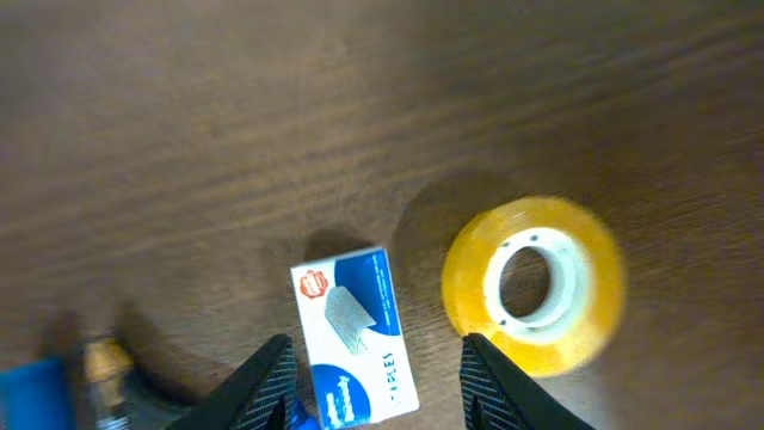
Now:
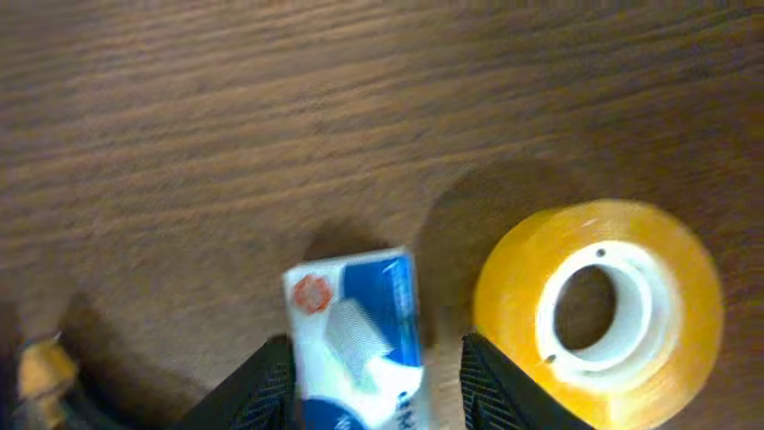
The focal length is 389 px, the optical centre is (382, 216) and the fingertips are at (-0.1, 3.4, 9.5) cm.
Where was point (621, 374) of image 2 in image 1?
[557, 328]
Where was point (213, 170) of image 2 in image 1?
[228, 195]
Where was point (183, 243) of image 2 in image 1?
[207, 254]
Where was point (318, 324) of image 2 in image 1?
[319, 306]
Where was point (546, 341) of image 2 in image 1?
[496, 309]
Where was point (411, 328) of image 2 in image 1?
[392, 306]
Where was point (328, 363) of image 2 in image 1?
[329, 336]
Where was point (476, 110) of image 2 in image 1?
[431, 135]
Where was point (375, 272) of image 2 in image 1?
[359, 265]
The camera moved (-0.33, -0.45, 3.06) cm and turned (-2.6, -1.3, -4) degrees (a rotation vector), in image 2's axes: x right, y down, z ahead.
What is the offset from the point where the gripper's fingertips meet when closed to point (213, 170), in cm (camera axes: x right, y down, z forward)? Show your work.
Match in image 1: (228, 195)
Lens distortion: small
Corrected for the turn = (228, 195) rotated by (2.6, 1.3, 4) degrees = (240, 167)
Parallax in x = 240 - 213 = 27 px
Pixels from centre = 240 - 382 = -142 px
Depth = (focal length * move right - pixels from centre * move ahead) / parallax = (389 * (-0.33) - (-142) * 3.06) / 27 = (-128.37 - (-434.52)) / 27 = 306.15 / 27 = 11.3 cm
Right of the camera = (x - centre x) * depth / focal length = (213 - 382) * 11.3 / 389 = -4.9 cm
Down from the camera = (y - centre y) * depth / focal length = (170 - 216) * 11.3 / 389 = -1.3 cm
From the fingertips = (right, down, depth) - fingertips = (-4.9, -1.3, 11.3) - (-0.1, 3.4, 9.5) = (-4.8, -4.7, 1.8) cm
Is that point where the fingertips would close? no
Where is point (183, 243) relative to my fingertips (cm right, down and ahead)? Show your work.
Match in image 1: (207, 254)
Lens distortion: small
Corrected for the turn = (207, 254) rotated by (2.6, 1.3, 4) degrees = (216, 224)
Parallax in x = 216 - 183 = 33 px
Pixels from centre = 216 - 382 = -166 px
Depth = (focal length * move right - pixels from centre * move ahead) / parallax = (389 * (-0.33) - (-166) * 3.06) / 33 = (-128.37 - (-507.96)) / 33 = 379.59 / 33 = 11.5 cm
Right of the camera = (x - centre x) * depth / focal length = (183 - 382) * 11.5 / 389 = -5.9 cm
Down from the camera = (y - centre y) * depth / focal length = (243 - 216) * 11.5 / 389 = 0.8 cm
From the fingertips = (right, down, depth) - fingertips = (-5.9, 0.8, 11.5) - (-0.1, 3.4, 9.5) = (-5.8, -2.6, 2.0) cm
Is that point where the fingertips would close? no
